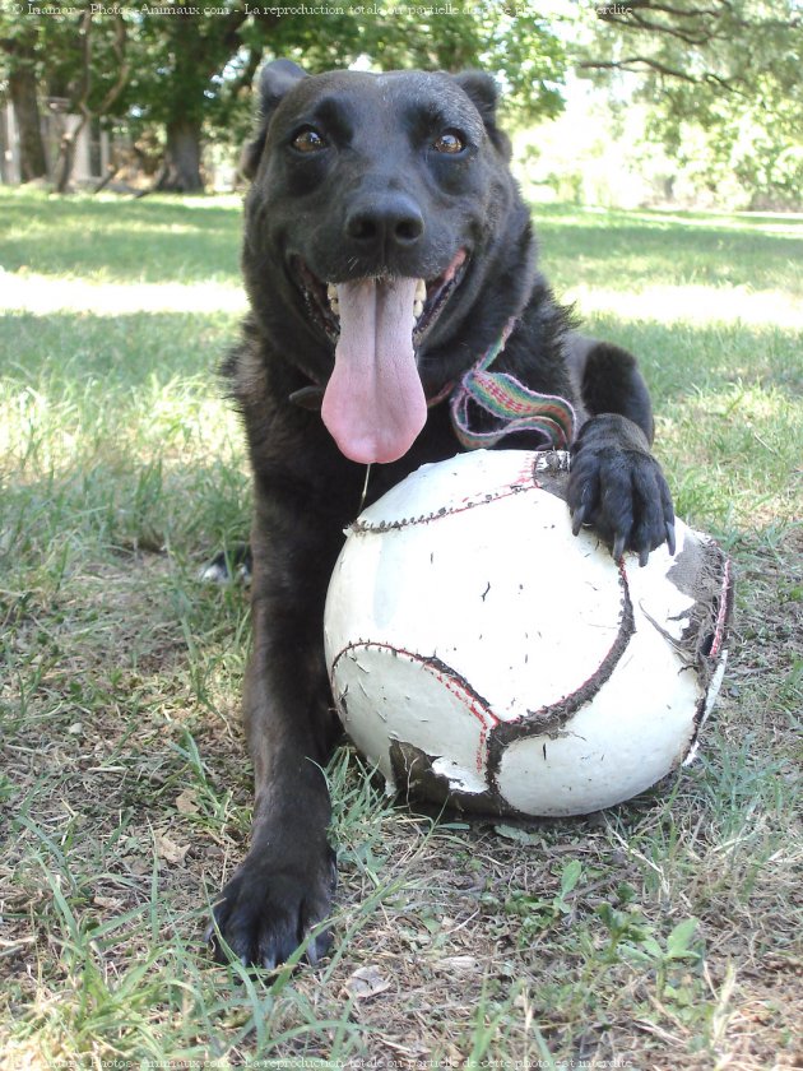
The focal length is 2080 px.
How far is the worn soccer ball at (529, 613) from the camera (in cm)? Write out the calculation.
Edge pixels: (324, 633), (728, 633)
Actual size ≈ 20.2 cm
Apparent size = 728 − 324 = 404 px
Distance from the camera = focal length × actual size ÷ apparent size = 2080 × 20.2 ÷ 404 = 104.0 cm
